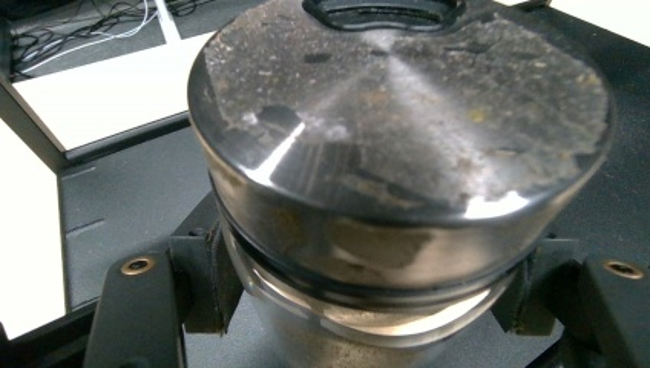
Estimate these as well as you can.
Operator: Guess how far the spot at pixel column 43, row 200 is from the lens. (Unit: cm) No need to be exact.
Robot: Roughly 18 cm from the viewpoint.
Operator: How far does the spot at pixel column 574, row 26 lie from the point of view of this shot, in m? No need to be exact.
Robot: Close to 0.28 m.
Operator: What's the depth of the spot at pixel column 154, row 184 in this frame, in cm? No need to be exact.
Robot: Estimated at 17 cm.
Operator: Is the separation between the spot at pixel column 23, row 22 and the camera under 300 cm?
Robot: yes
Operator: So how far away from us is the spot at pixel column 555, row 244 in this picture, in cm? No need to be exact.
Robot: 7 cm from the camera.
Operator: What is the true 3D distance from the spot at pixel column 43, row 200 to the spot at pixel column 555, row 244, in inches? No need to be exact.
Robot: Somewhere around 9 in.
